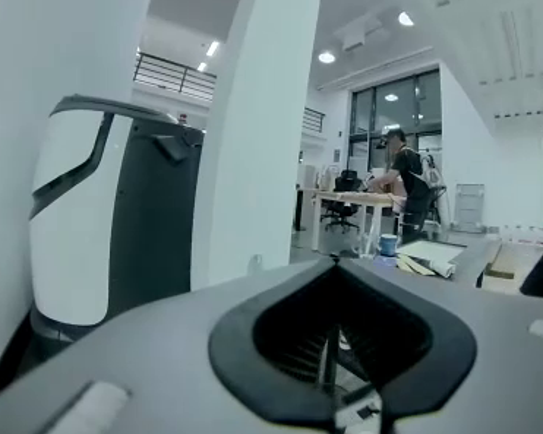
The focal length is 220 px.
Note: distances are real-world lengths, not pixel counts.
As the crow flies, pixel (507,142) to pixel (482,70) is 2.42 m.
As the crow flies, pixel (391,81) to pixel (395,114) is 1.17 m.
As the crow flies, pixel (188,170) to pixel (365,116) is 6.77 m.
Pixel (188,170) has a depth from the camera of 0.86 m.
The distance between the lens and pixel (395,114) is 5.18 m.
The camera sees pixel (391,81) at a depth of 5.10 m.
